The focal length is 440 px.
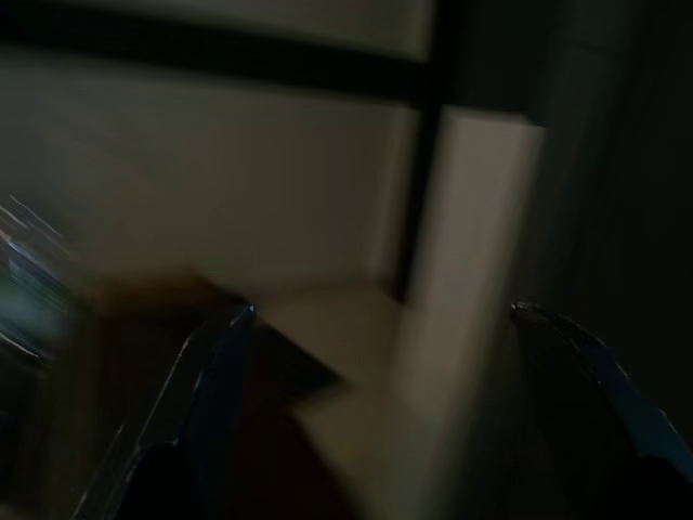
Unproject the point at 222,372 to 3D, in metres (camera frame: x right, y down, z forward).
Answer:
(-0.022, 0.022, 0.081)

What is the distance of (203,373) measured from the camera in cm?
7.6

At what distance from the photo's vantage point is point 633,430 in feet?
0.218

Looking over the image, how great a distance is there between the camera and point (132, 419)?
0.224 ft

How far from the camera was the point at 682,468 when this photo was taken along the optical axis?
61mm

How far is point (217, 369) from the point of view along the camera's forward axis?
79 mm

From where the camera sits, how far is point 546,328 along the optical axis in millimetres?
93

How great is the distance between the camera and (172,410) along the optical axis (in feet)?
0.227

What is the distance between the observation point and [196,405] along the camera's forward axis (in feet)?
0.234

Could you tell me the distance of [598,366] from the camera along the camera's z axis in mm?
78
